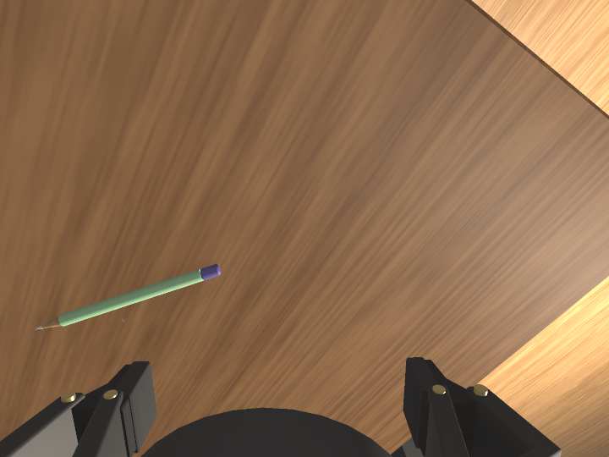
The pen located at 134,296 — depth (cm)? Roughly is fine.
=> about 25 centimeters
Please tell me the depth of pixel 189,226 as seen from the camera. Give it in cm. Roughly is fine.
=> about 23 centimeters
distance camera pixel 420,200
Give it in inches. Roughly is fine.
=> about 10 inches
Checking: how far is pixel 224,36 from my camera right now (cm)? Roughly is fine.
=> about 18 centimeters
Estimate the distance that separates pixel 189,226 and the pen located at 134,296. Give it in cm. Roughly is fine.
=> about 6 centimeters
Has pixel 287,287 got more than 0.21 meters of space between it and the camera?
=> yes
